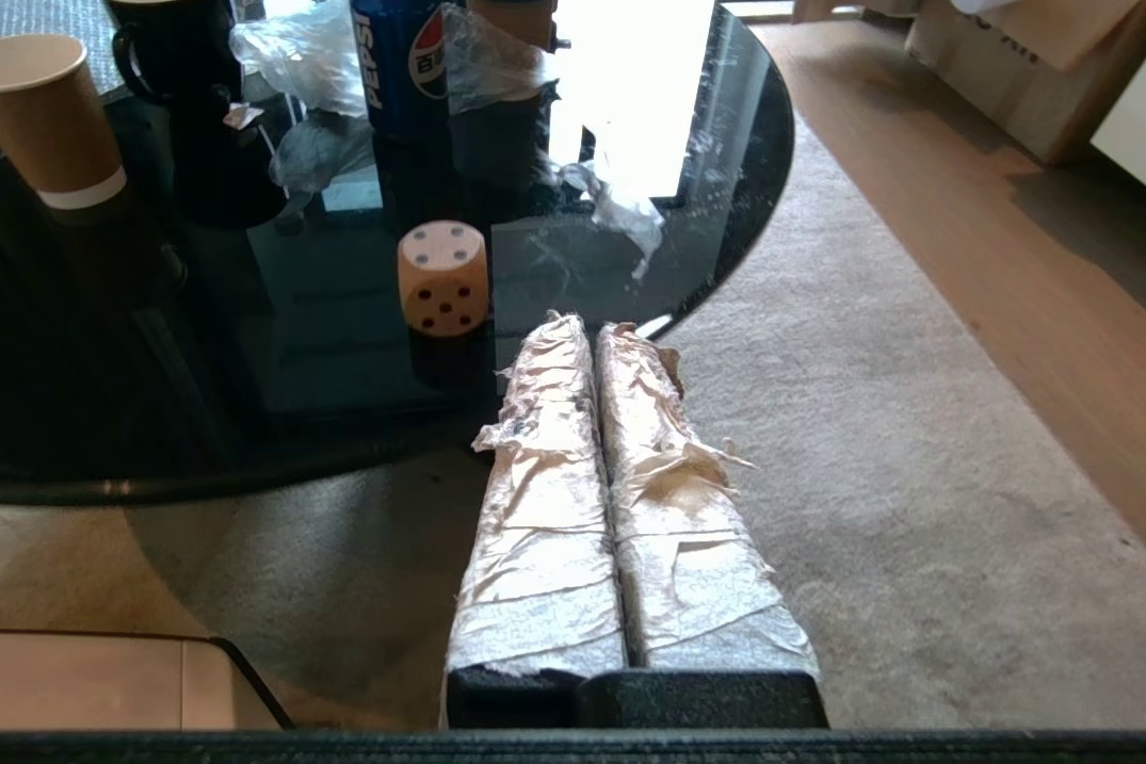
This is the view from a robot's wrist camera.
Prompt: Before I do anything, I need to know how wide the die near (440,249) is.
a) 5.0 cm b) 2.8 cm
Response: a

